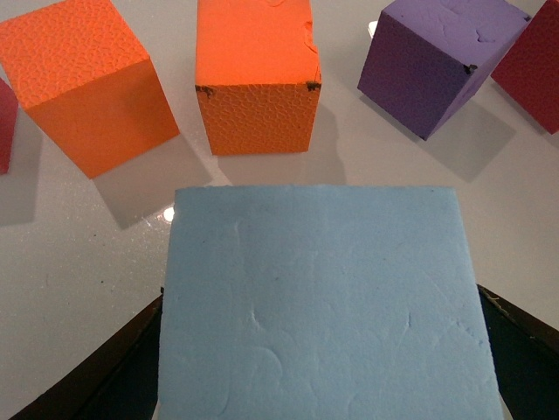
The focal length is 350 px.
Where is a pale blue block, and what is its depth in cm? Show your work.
Pixel: (323, 306)
Opposite edges: (162, 302), (480, 302)
Size in the image = 480 - 162 = 318 px
Actual size ≈ 6.1 cm
Depth = focal length * actual size / size in the image = 350 * 6.1 / 318 = 6.7 cm
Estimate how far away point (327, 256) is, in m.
0.070
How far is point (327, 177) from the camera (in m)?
0.209
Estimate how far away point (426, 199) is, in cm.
7.5
